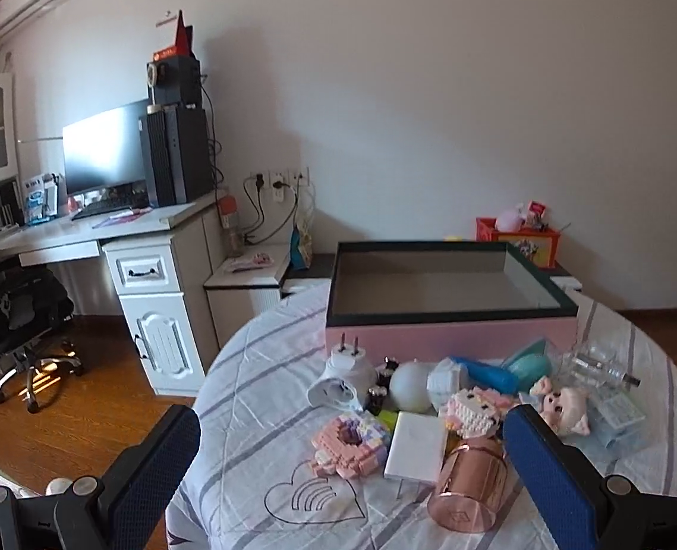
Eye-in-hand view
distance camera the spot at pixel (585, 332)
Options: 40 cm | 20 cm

40 cm

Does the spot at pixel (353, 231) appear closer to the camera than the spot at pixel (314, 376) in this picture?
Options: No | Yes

No

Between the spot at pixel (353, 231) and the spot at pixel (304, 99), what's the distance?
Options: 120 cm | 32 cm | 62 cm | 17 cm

62 cm

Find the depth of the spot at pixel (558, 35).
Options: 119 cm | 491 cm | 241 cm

119 cm

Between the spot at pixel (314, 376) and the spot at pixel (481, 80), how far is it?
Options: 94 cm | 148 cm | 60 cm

148 cm

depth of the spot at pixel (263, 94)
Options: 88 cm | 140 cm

140 cm

